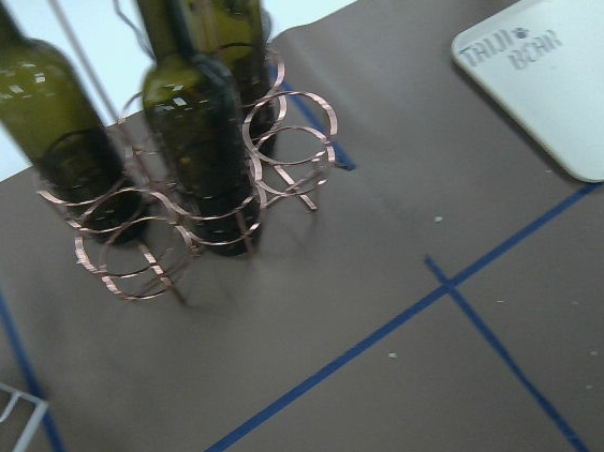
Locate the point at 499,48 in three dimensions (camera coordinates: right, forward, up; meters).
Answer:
(0.261, 0.665, 0.235)

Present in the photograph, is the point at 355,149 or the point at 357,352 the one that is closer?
the point at 357,352

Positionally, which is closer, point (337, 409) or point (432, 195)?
point (337, 409)

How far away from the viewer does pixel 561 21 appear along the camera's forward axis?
0.685 metres

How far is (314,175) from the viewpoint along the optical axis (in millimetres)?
579

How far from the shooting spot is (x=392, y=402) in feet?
1.552

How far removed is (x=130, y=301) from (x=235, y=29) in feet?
0.964

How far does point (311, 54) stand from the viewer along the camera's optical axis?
2.174ft

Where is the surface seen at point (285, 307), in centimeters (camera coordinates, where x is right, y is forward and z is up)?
(-1.7, 51.4, -8.5)

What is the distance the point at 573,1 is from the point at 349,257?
1.661 ft

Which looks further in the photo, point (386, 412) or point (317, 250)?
point (317, 250)

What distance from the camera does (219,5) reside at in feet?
1.549

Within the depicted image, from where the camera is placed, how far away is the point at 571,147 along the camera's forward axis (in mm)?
596

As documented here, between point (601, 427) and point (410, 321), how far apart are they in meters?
0.200

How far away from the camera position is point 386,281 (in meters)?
0.527

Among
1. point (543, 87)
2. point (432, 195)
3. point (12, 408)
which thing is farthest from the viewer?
point (543, 87)

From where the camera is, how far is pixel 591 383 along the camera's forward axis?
0.480 metres

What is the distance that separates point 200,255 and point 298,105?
0.748 feet

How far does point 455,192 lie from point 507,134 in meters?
0.109

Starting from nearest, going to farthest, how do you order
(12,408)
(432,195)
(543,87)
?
1. (12,408)
2. (432,195)
3. (543,87)

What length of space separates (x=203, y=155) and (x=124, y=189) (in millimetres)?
132

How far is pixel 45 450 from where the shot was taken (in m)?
0.454

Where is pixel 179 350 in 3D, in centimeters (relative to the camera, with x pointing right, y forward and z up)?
(-12.2, 49.5, -12.5)
